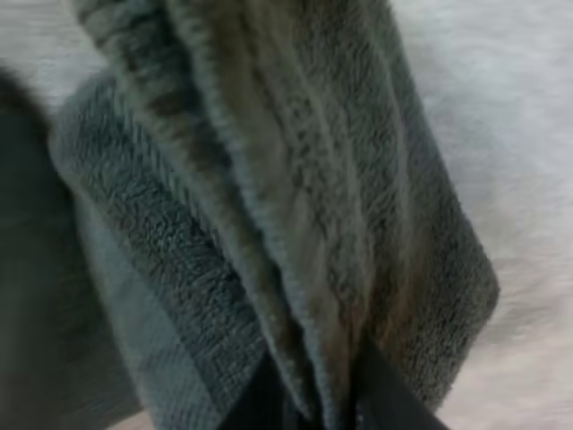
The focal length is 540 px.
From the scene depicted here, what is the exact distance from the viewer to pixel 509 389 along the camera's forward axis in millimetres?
226

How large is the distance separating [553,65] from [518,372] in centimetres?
12.0

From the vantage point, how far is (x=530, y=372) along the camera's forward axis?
8.82 inches

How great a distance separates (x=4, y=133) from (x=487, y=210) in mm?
169

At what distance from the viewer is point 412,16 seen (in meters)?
0.19

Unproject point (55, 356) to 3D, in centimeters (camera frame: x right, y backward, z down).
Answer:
(-8.1, -18.4, 4.4)

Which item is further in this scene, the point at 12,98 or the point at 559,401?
the point at 559,401

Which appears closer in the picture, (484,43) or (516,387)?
(484,43)

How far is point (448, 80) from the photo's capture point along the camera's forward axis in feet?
0.63

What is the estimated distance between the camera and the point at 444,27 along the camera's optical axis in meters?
0.19

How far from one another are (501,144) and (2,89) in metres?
0.18

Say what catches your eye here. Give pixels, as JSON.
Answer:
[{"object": "towel", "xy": [295, 206]}]

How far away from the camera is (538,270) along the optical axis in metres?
0.21

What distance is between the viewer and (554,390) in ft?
0.74

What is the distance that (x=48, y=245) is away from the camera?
0.597 feet

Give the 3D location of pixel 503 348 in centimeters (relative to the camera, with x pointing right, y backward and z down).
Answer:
(8.2, -22.1, 5.0)

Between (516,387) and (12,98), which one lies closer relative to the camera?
(12,98)
